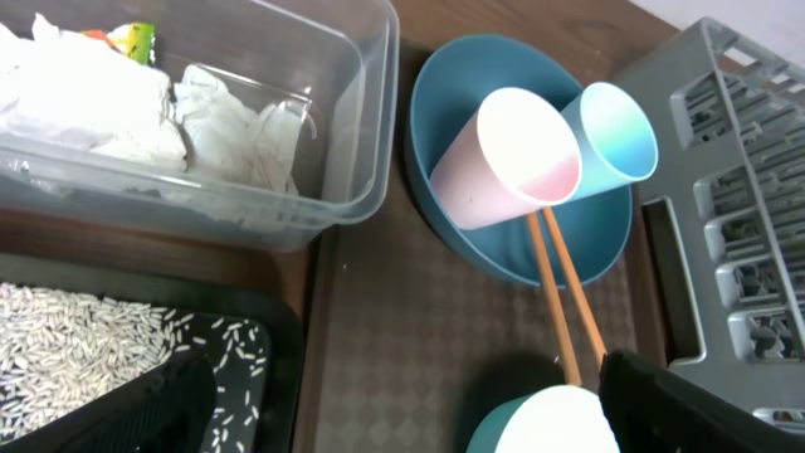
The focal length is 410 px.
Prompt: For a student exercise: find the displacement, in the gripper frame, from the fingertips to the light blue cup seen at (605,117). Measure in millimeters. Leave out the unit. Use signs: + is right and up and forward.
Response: 153, 10, 246

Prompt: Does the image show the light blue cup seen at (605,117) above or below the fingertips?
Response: above

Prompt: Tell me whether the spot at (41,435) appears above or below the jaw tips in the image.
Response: below

